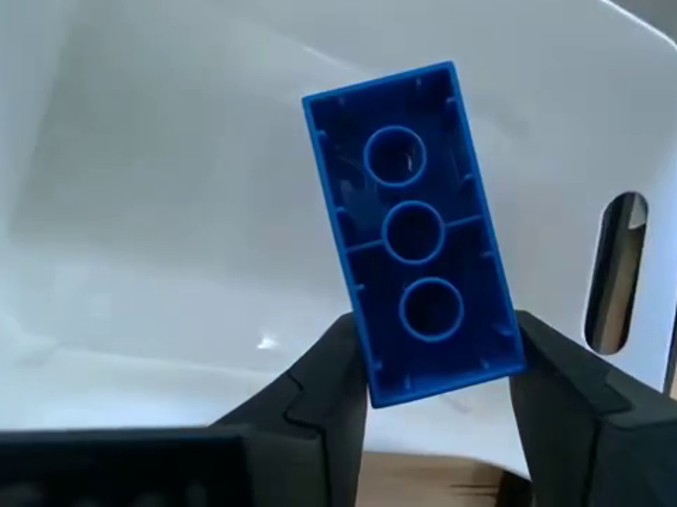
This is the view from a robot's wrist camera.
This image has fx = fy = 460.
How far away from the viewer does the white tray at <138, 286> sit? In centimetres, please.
I'd say 15.8 cm.

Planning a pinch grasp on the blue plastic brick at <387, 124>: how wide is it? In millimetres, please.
Approximately 29 mm.

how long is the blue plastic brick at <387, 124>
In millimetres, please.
My estimate is 60 mm.

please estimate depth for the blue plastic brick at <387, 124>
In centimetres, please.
8.9 cm.

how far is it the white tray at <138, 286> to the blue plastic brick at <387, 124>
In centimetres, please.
I'd say 11.6 cm.

